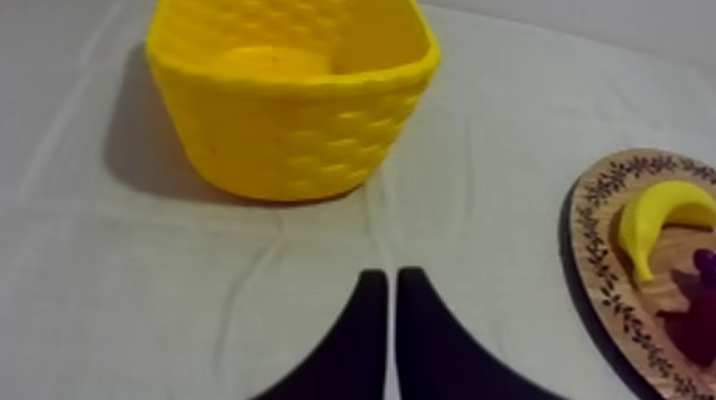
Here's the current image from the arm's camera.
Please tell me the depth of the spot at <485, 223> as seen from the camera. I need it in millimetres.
Approx. 403 millimetres
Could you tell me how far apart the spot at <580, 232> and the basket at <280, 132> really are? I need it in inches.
Approx. 9.4 inches
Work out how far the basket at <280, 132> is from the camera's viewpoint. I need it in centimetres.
Approx. 31.8 centimetres
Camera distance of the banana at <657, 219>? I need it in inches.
Approx. 15.3 inches
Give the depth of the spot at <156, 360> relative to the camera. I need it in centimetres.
Approx. 28.0 centimetres
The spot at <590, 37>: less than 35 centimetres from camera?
No
